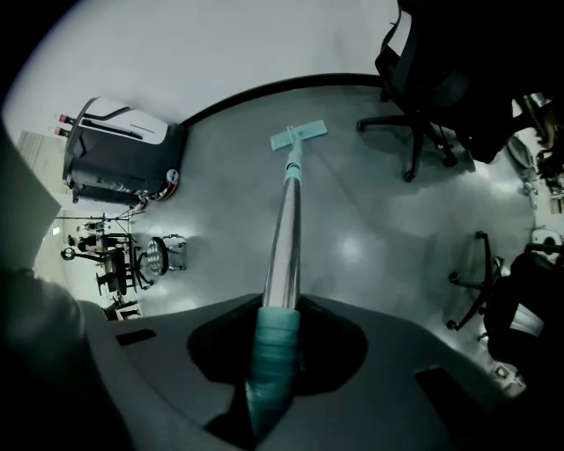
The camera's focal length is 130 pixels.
Compute the depth of the spot at pixel (186, 152) in camera coordinates.
111 cm.

Compute the depth of the spot at pixel (330, 144) in camera coordinates.
72 cm.

Compute the depth of the spot at pixel (194, 177) in camera coordinates.
104 cm.

Compute the depth of the spot at pixel (226, 217) in camera coordinates.
91 cm.

Compute the depth of the spot at pixel (185, 303) in camera coordinates.
105 cm.

Compute the depth of the spot at pixel (260, 157) in camera coordinates.
85 cm.

